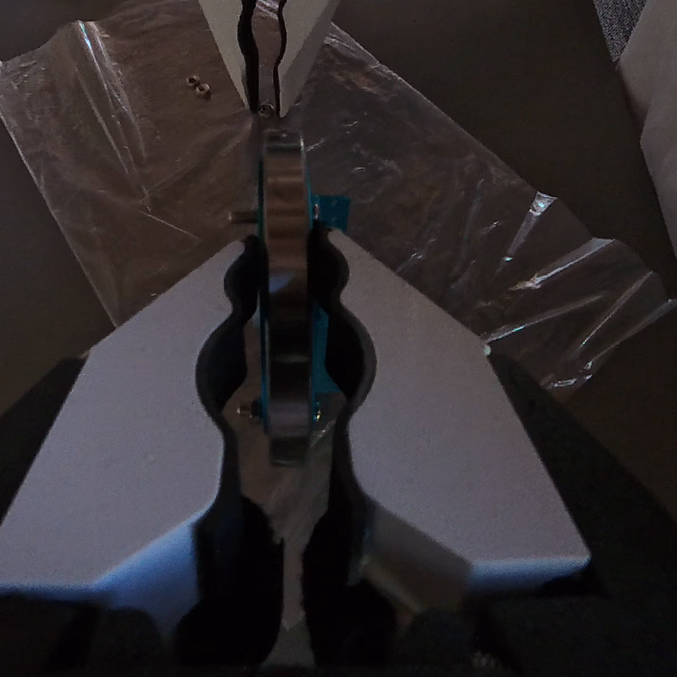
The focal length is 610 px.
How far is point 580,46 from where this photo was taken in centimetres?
30.6

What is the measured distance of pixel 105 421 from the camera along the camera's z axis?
0.269ft

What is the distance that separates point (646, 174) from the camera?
0.263m

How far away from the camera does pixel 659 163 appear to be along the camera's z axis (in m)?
0.257

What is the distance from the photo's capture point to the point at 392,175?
263 millimetres

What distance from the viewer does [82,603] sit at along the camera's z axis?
0.063 m

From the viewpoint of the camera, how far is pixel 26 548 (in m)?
0.066

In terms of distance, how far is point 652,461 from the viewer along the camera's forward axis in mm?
204

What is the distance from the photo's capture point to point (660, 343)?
22.4cm
